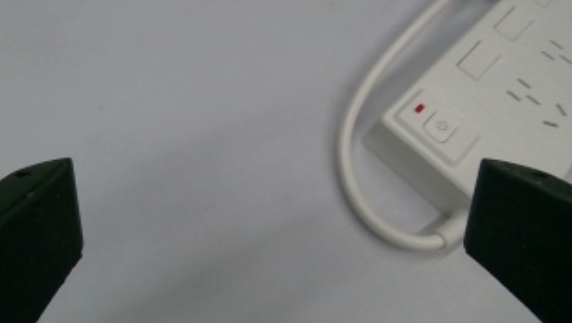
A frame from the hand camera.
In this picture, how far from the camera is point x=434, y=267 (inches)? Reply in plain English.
8.0 inches.
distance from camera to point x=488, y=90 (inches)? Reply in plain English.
It's roughly 9.0 inches from the lens.
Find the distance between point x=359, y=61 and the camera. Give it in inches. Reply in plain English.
Point x=359, y=61 sits about 10.0 inches away.
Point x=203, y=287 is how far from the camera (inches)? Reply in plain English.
It's roughly 6.9 inches from the lens.
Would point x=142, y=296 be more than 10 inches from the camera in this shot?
no
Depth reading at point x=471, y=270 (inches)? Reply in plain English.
Its depth is about 8.2 inches.
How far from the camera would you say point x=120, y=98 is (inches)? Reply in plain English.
The depth is 8.2 inches.
